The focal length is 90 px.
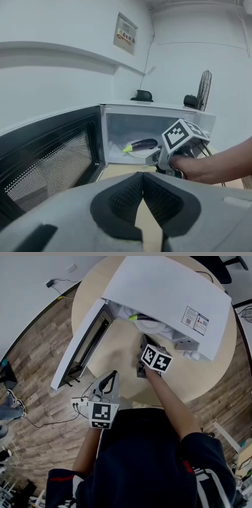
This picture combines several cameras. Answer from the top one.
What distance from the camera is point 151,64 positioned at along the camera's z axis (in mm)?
1500

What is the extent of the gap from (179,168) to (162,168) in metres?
0.039

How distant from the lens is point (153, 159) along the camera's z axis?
0.783 feet

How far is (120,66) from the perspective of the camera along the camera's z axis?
1163 mm

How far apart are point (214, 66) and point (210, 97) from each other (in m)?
0.543

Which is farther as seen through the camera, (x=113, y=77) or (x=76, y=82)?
(x=113, y=77)

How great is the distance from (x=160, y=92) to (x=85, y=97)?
49.37 inches

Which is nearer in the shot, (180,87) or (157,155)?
(157,155)

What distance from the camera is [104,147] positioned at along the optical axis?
1.107ft

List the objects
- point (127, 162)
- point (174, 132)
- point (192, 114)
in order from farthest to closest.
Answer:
1. point (127, 162)
2. point (192, 114)
3. point (174, 132)

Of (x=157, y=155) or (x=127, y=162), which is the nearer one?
(x=157, y=155)

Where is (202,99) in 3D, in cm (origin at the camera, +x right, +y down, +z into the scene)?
(84.7, -31.8, 77.6)

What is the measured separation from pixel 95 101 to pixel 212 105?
174.4cm

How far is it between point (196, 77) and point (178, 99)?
0.471 m

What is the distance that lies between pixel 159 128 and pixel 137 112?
0.336 meters

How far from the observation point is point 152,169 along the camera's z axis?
1.157 ft

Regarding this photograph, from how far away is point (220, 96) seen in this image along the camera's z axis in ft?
3.007

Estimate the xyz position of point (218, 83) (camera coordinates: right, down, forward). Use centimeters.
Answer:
(140.7, -69.3, 90.4)

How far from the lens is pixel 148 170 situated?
349mm

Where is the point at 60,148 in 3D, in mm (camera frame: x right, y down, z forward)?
(-132, 44, 164)

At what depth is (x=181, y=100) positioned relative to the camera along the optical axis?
4.423ft

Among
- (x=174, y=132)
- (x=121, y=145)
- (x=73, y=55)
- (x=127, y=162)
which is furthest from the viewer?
(x=73, y=55)

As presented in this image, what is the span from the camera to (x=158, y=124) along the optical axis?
1.845ft
